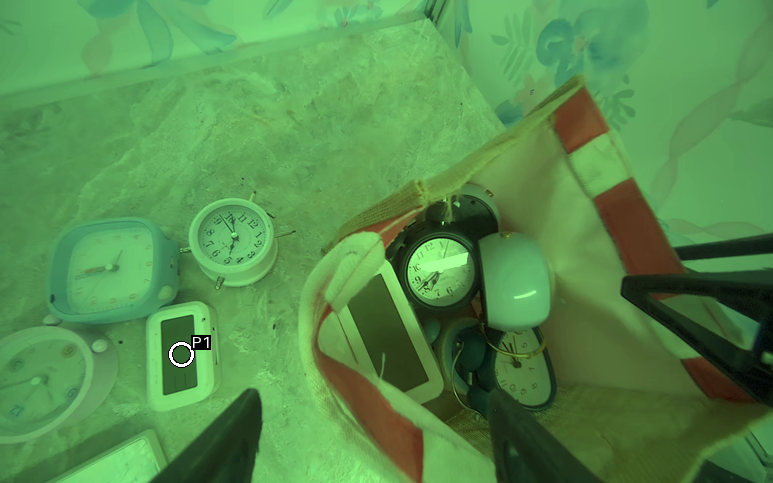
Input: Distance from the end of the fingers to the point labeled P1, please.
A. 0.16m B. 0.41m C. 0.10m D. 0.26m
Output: D.
